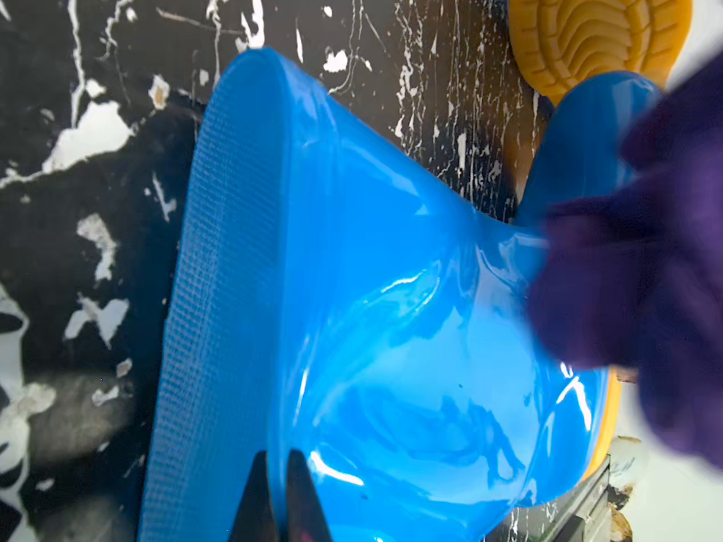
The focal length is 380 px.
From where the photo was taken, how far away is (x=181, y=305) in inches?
3.78

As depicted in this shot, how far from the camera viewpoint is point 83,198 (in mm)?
80

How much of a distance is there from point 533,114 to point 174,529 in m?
0.352

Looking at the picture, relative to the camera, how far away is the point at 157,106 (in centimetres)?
9.3

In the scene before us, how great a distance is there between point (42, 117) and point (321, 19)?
106mm

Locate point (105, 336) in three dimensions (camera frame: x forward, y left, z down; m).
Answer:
(0.086, 0.065, 0.016)

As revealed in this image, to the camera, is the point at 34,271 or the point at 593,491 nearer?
the point at 34,271

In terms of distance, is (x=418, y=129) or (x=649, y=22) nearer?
(x=418, y=129)

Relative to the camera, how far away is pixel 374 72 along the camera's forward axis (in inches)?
6.65

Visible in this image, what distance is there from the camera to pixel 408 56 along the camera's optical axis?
0.190 m

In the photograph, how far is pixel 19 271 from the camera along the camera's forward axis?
0.230 ft

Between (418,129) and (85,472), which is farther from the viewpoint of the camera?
(418,129)

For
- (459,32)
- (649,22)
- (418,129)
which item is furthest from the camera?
(649,22)

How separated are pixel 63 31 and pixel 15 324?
0.210ft

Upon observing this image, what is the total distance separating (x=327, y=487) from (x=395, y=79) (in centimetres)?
16.2

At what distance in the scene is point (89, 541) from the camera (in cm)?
8.5

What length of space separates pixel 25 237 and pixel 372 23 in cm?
15.5

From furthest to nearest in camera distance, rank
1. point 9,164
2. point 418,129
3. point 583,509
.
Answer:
point 583,509 > point 418,129 > point 9,164

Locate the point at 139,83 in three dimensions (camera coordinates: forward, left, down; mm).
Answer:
(88, 58, -46)

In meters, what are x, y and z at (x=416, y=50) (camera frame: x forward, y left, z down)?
(0.195, -0.025, -0.102)

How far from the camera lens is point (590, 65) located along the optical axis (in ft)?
0.959

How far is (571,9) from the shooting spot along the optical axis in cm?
26.0

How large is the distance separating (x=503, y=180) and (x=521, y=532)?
275 millimetres
